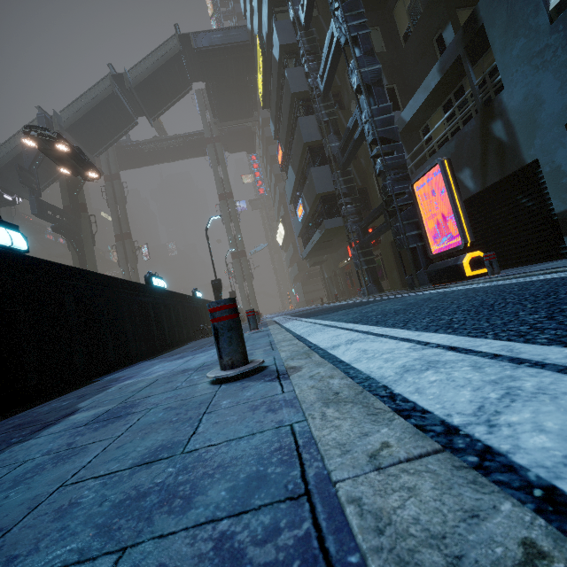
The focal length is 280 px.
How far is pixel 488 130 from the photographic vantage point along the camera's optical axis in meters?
7.96

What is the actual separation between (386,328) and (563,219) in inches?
273

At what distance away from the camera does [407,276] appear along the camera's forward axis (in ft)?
32.5

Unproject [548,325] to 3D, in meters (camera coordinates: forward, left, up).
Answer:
(1.57, -1.47, -0.23)

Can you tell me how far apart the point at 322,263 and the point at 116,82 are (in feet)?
84.1

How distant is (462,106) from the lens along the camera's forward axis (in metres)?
9.84

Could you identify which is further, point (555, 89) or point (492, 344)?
point (555, 89)

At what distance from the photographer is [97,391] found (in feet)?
10.5

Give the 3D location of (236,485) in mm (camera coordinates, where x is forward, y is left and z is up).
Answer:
(749, 125, -535)

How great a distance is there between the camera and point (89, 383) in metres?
4.32

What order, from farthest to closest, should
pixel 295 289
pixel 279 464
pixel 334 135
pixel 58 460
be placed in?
pixel 295 289 > pixel 334 135 > pixel 58 460 > pixel 279 464

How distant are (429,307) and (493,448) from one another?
10.9ft

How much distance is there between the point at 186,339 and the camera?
34.1 ft

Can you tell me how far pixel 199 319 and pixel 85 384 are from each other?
902 cm

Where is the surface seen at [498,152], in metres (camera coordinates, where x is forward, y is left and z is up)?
(7.82, -5.93, 3.61)

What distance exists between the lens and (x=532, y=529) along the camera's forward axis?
0.42m

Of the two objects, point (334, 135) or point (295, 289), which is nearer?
point (334, 135)

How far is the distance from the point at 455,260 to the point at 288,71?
1474cm

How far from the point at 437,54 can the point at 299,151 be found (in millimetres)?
7818

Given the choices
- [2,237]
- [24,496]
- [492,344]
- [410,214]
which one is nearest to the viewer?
[24,496]

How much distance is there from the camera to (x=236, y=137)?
46.0m

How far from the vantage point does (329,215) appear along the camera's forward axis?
1583cm

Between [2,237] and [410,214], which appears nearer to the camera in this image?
[2,237]
